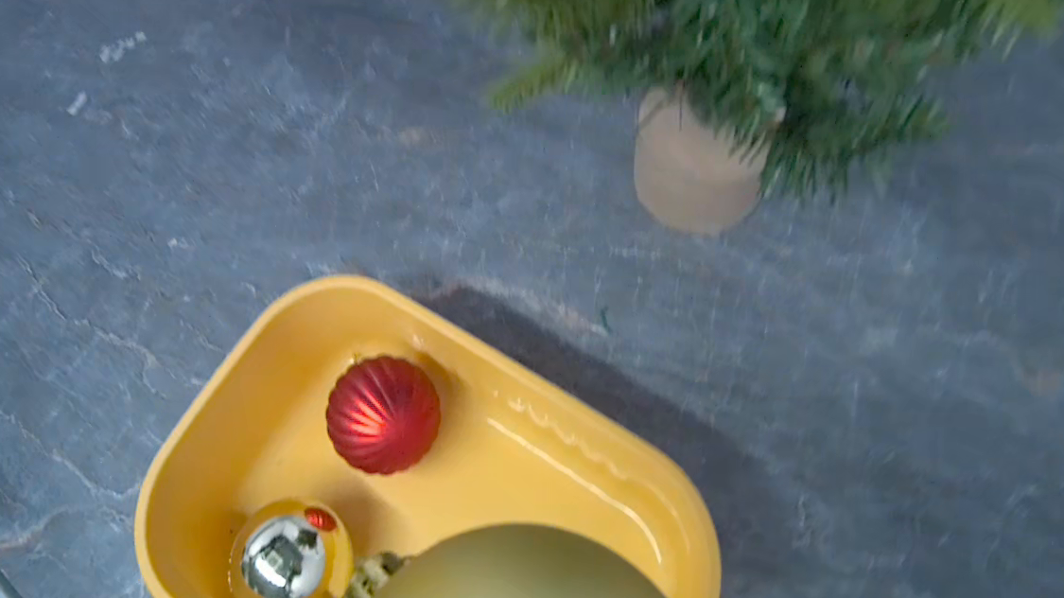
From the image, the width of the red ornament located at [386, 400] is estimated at 6 centimeters.
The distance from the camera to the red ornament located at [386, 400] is 31 centimeters.
